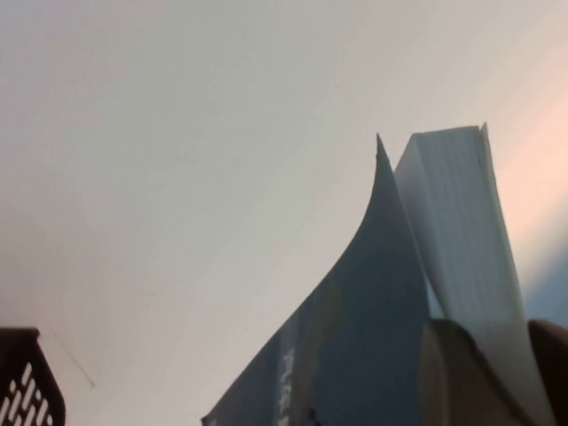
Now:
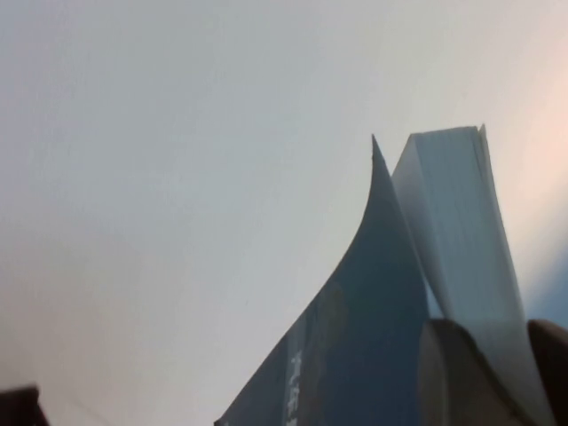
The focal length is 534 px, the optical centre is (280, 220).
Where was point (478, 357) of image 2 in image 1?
on the gripper
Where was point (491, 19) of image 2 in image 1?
[503, 38]
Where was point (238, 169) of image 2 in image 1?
[259, 138]
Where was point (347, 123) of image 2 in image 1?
[363, 112]
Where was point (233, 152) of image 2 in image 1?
[258, 121]
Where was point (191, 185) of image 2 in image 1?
[214, 146]
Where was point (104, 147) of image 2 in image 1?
[144, 96]
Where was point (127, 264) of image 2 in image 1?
[141, 212]
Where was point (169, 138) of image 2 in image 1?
[204, 98]
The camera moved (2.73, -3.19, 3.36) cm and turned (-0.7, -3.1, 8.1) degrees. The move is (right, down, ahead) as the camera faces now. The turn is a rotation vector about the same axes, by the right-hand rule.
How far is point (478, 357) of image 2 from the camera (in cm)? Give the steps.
In image 1: it moves with the camera, so can't triangulate
Depth by eye: about 9.2 cm
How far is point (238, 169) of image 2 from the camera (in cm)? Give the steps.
In image 1: (259, 138)
Lens distortion: small
Corrected for the turn = (259, 138) rotated by (0.7, 3.1, -8.1) degrees = (276, 133)
Shift in x = 276 - 238 = 38 px
Pixels from centre = 276 - 280 = -4 px
Depth = (focal length * move right - pixels from centre * move ahead) / shift = (534 * 2.73 - (-4) * 3.36) / 38 = (1457.82 - (-13.44)) / 38 = 1471.26 / 38 = 38.7 cm
